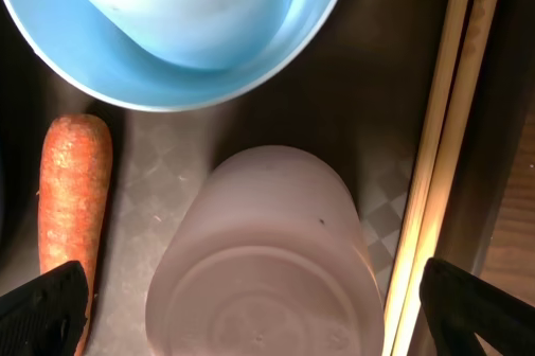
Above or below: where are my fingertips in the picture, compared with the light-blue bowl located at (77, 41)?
Below
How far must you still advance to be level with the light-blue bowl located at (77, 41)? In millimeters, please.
About 60 millimeters
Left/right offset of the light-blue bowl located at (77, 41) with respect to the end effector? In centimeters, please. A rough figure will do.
Left: 6 centimeters
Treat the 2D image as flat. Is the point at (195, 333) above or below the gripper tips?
Below
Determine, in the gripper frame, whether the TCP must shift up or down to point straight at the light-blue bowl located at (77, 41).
Up
